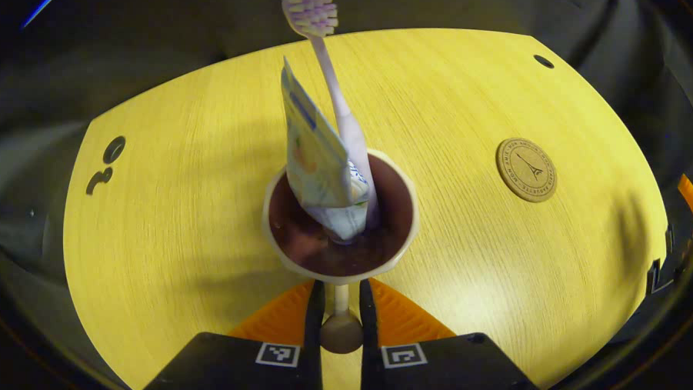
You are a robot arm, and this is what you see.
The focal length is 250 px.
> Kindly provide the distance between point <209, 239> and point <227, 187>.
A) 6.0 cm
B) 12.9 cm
A) 6.0 cm
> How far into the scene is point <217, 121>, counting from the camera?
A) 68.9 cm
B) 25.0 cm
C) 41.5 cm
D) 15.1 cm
B) 25.0 cm
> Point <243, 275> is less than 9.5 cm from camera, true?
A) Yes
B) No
B) No
